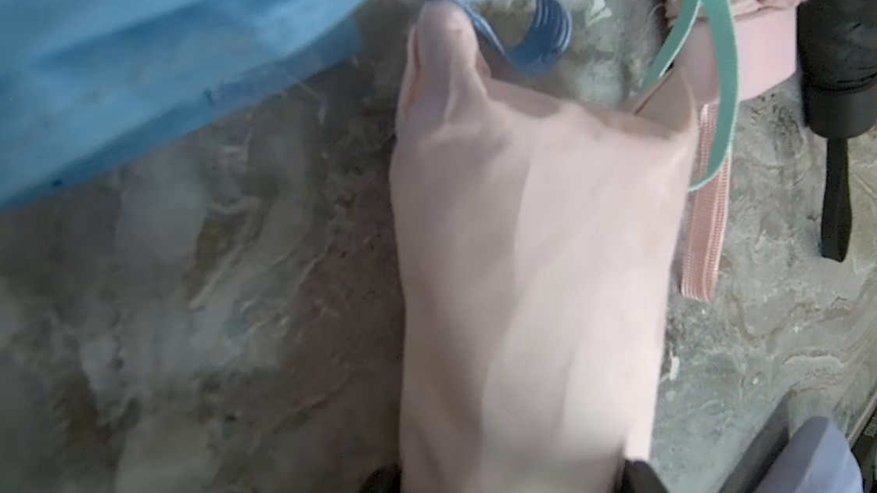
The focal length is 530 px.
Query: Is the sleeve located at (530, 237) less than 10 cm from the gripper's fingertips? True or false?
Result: True
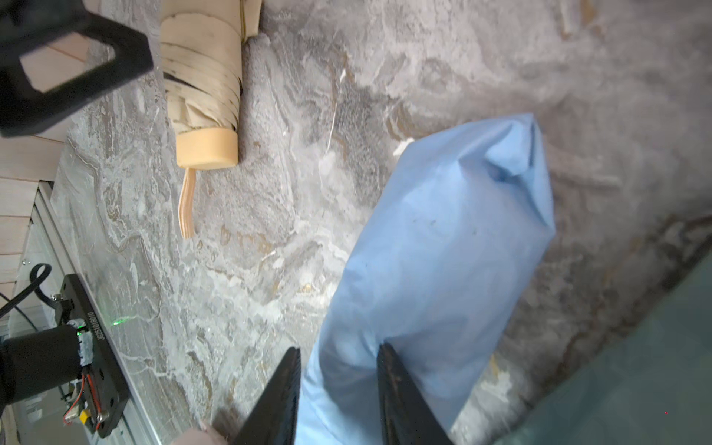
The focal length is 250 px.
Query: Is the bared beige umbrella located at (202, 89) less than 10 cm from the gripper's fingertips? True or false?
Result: False
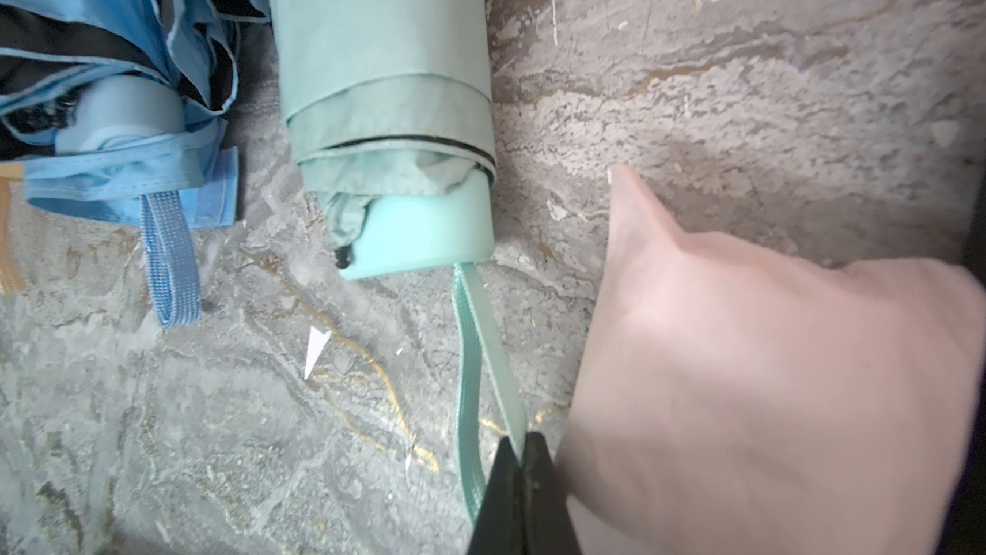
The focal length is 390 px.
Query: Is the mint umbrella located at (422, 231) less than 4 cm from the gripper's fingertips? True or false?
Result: False
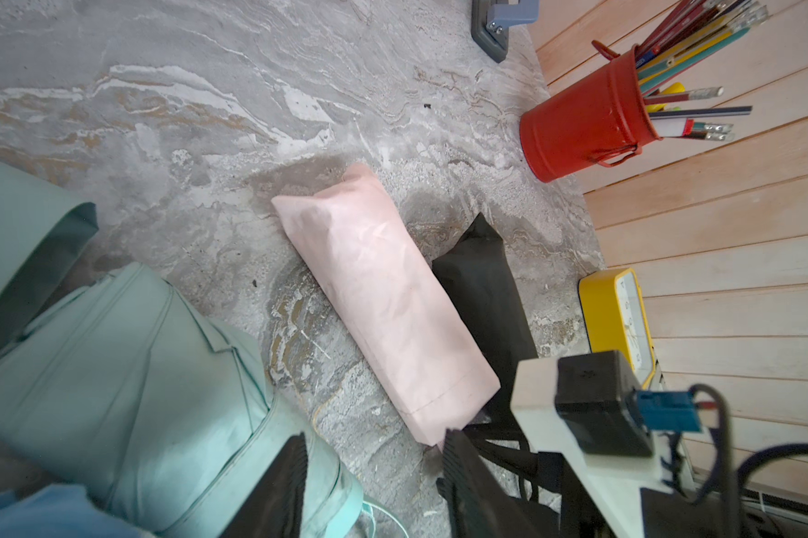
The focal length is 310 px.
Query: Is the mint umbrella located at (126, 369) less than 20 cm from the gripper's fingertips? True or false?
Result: True
